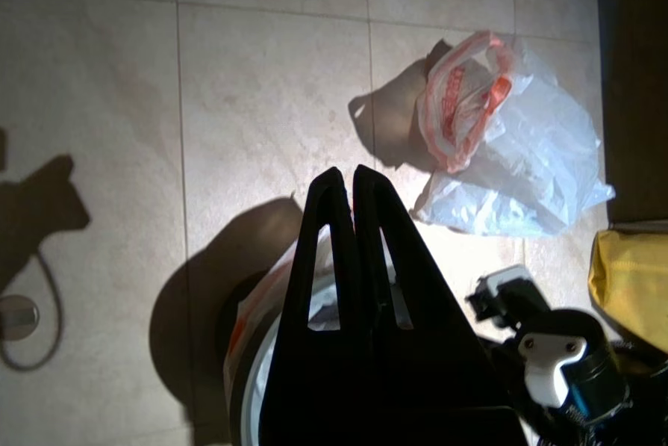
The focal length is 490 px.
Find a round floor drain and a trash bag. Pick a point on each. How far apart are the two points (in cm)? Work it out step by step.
Round floor drain: pixel (15, 313), depth: about 64.2 cm
Trash bag: pixel (512, 141), depth: about 55.7 cm
Gap in the image plane: about 66.4 cm
Depth gap = 64.2 - 55.7 = 8.5 cm
Straight-line distance = sqrt(gap in the image plane^2 + depth gap^2) = sqrt(66.4^2 + 8.5^2) = 66.9 cm
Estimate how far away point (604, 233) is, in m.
0.928
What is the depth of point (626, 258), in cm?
88.0
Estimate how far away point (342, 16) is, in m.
0.801
